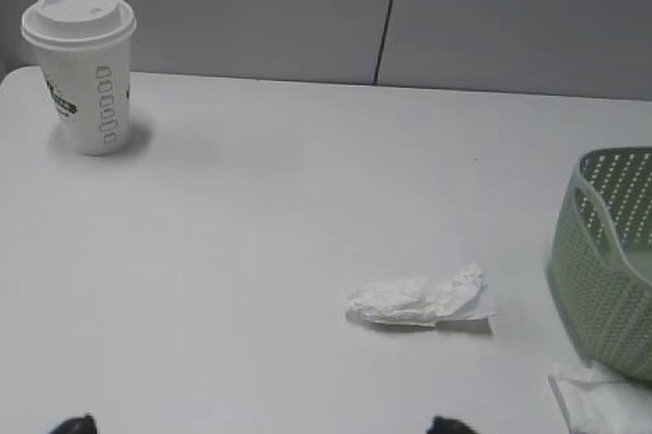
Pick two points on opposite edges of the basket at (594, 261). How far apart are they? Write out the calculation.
Real span ≈ 15.4 cm
Opposite edges: (608, 150), (608, 365)
Span in pixels = 365 - 150 = 215 px
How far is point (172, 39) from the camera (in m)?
0.648
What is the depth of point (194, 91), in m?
0.661
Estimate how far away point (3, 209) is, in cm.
52.6
